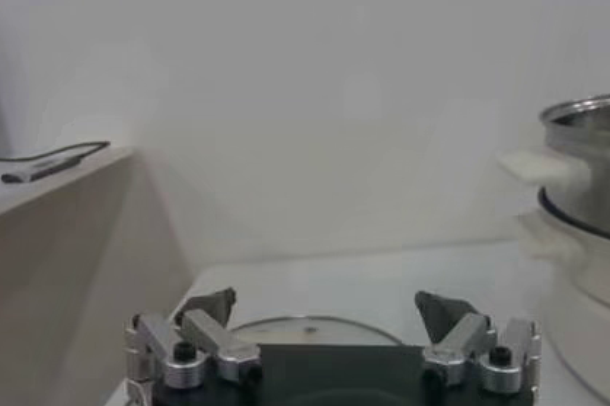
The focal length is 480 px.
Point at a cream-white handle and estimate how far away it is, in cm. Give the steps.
Position in the image: (549, 169)
Opposite edges: (499, 161), (591, 177)
Size in the image = √((591 - 499)² + (177 - 161)²) = 93 px
Physical size ≈ 7.1 cm
Distance = focal length · physical size / size in the image = 480 · 7.1 / 93 = 36.6 cm
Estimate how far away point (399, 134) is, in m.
0.676
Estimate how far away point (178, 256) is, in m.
0.765
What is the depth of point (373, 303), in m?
0.574
